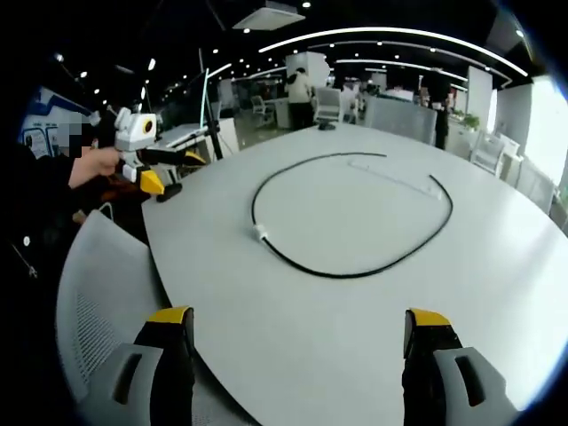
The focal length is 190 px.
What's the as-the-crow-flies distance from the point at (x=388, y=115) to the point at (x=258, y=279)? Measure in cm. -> 114.5 cm.
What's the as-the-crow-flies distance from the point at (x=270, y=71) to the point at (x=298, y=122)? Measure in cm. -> 301.8 cm.
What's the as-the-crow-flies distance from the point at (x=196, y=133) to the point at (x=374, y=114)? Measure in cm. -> 100.1 cm.
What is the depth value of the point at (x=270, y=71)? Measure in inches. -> 174.2 in.
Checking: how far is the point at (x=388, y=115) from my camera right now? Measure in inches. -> 35.3 in.
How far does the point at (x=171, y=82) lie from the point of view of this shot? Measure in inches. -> 120.1 in.
